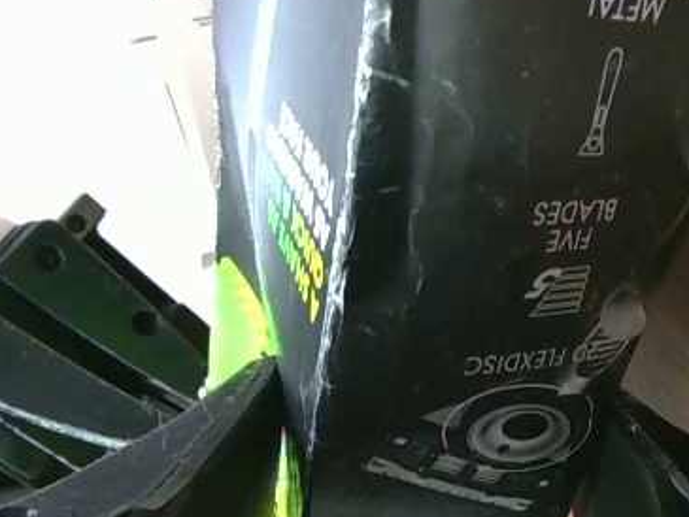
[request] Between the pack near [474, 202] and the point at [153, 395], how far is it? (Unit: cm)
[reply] 15.7 cm
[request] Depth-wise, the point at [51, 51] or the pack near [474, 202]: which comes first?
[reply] The pack near [474, 202]
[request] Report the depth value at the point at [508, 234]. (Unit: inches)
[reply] 3.5 in
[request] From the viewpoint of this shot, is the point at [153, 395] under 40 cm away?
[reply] Yes
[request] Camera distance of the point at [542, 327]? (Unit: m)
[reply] 0.097 m
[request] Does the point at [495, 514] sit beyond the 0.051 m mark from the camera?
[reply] Yes
